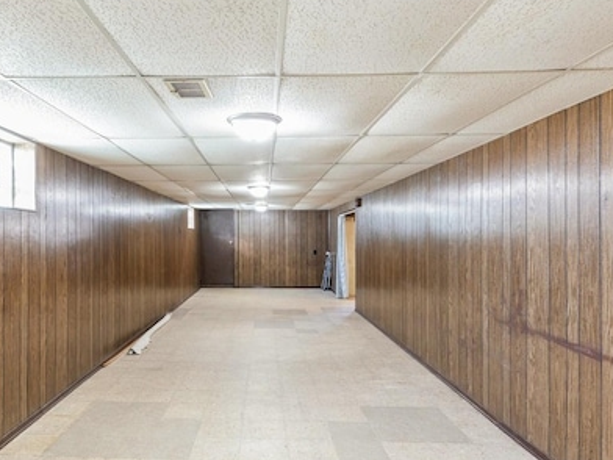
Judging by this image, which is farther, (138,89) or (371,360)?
(371,360)

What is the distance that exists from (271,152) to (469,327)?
2.26m

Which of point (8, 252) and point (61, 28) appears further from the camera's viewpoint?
point (8, 252)

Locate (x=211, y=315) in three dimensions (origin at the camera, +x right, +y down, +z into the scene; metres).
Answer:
(-1.75, 1.55, 7.09)

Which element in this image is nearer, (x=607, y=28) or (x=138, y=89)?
(x=607, y=28)

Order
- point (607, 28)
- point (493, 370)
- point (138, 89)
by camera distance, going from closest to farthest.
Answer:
point (607, 28) → point (138, 89) → point (493, 370)

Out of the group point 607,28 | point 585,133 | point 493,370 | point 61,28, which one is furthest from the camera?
point 493,370

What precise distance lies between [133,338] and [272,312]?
114 inches

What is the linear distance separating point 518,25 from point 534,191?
1.59m

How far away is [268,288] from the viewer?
435 inches

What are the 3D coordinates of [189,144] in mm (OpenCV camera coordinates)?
(-927, -666, 3056)

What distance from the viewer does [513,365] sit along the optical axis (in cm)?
306

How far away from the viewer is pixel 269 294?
9.84 metres

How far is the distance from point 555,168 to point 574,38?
1188 millimetres

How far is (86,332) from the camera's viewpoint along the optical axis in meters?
3.73

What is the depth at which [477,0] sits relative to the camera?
134 centimetres

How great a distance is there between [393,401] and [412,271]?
6.32 ft

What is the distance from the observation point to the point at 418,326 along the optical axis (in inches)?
191

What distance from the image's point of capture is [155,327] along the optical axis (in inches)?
226

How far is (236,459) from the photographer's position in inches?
96.9

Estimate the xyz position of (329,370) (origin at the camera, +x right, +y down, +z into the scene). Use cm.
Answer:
(20, 147, 428)

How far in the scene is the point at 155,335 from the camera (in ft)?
17.8

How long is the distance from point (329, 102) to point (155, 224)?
4.99m
